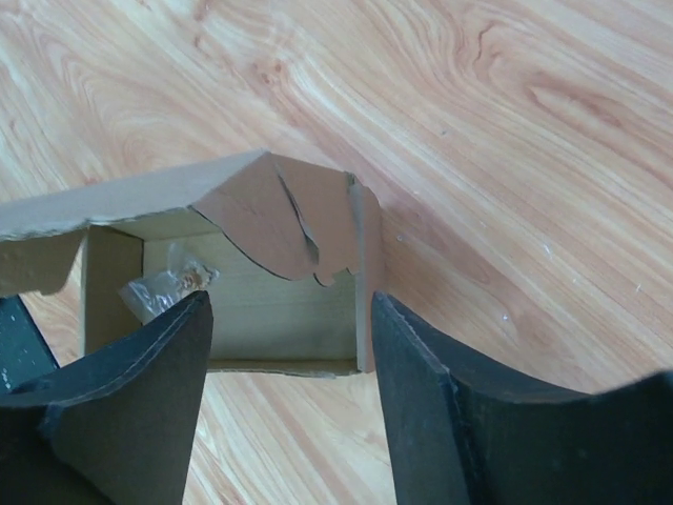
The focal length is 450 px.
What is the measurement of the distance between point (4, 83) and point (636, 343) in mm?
531

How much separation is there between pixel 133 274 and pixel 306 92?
0.17 metres

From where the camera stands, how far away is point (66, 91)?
0.37 m

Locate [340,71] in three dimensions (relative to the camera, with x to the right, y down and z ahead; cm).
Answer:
(0.2, -11.6, 28.9)

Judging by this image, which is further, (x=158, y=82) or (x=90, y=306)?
(x=158, y=82)

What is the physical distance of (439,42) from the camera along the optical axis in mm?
270

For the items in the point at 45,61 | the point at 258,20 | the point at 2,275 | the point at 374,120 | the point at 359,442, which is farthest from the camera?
the point at 45,61

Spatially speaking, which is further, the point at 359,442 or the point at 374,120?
the point at 374,120

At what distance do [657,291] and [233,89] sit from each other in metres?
0.27

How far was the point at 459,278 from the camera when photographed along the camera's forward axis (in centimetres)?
25.0

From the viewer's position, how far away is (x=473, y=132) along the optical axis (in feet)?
0.84

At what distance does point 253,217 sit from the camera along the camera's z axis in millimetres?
123

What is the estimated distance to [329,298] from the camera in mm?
271

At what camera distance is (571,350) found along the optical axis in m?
0.23

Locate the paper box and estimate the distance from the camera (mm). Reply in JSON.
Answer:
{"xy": [271, 216], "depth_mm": 133}

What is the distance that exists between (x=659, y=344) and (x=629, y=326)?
13mm

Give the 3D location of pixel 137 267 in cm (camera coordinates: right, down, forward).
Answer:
(-14.2, 1.1, 31.0)

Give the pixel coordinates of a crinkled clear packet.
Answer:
(167, 282)

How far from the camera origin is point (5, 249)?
21.3cm
